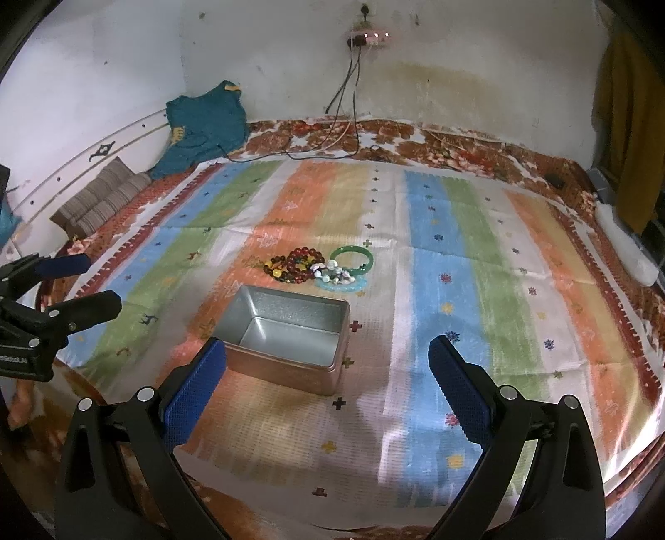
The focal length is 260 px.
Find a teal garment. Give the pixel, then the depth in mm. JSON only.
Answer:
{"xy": [204, 125], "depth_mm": 885}

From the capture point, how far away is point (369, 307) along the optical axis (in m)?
0.365

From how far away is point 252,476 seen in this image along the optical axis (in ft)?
0.600

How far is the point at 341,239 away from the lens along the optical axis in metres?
0.476

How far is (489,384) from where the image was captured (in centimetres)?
7.2

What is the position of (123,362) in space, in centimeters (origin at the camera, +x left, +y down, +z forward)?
(30.8, 13.4, 26.7)

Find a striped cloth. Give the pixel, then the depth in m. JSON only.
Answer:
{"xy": [457, 291], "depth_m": 0.381}

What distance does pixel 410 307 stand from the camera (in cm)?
36.1

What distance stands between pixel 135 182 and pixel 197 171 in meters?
0.254

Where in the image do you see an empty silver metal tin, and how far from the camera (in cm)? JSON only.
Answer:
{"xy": [287, 332], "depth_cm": 33.3}

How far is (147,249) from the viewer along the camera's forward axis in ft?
1.565

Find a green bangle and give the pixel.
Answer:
[353,258]

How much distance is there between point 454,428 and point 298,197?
0.559m

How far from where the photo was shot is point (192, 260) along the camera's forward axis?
442 mm

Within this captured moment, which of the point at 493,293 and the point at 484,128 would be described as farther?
the point at 484,128

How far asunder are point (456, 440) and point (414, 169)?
28.90 inches

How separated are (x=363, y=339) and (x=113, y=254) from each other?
0.613m

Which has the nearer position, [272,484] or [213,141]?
[272,484]

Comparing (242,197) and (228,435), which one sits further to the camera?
(242,197)

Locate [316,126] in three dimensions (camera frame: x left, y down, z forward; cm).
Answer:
(6.4, -62.2, 97.0)

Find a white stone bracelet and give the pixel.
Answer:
(333, 270)

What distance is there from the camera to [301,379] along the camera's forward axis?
0.253m
